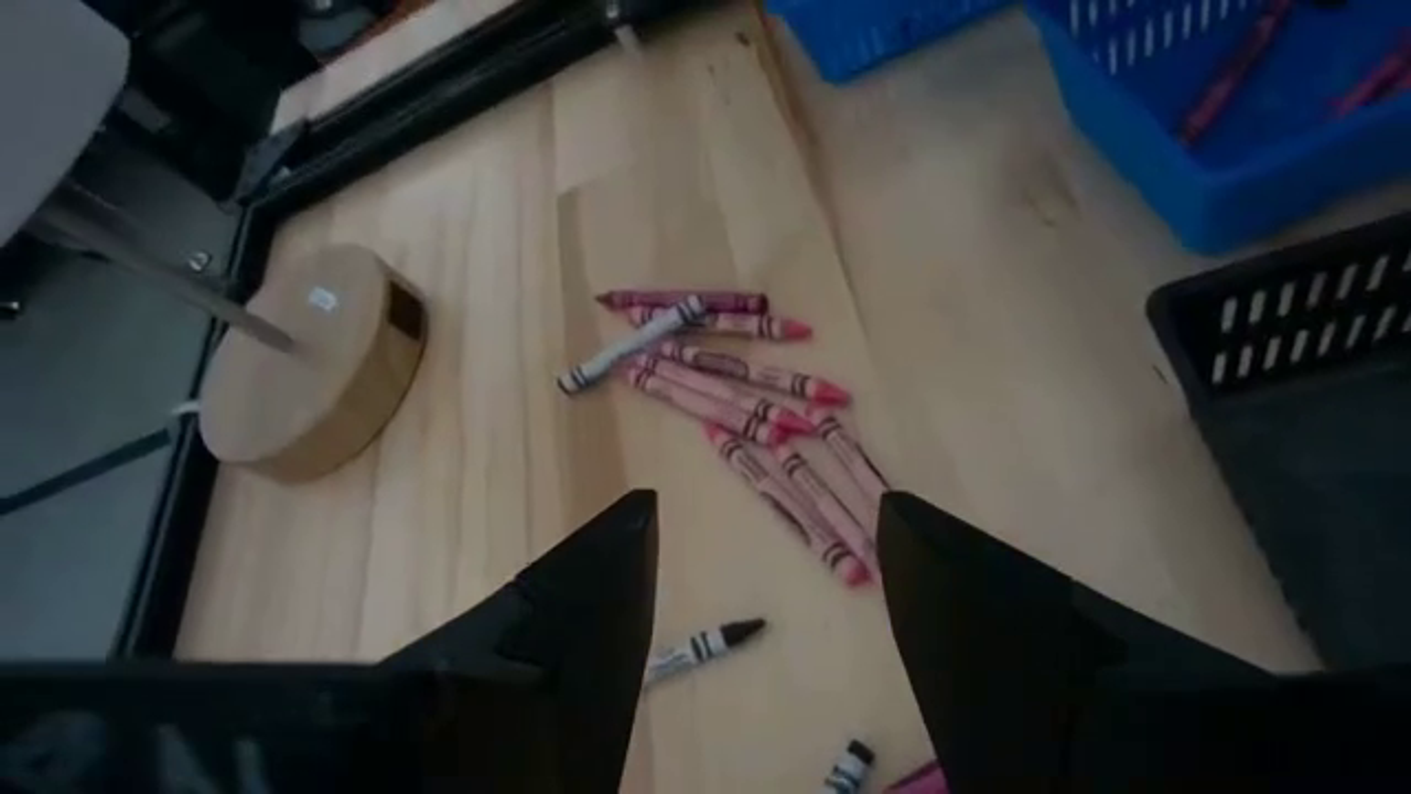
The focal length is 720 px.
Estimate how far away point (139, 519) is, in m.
1.93
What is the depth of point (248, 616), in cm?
36.2
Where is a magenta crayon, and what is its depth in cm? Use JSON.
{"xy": [816, 537], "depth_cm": 25.0}
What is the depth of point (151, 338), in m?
2.37
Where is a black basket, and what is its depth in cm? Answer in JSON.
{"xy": [1286, 327], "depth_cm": 20.0}
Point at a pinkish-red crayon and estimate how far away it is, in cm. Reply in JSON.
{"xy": [708, 409], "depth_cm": 29.2}
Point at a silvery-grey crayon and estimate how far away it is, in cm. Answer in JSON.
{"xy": [688, 309], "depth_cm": 31.1}
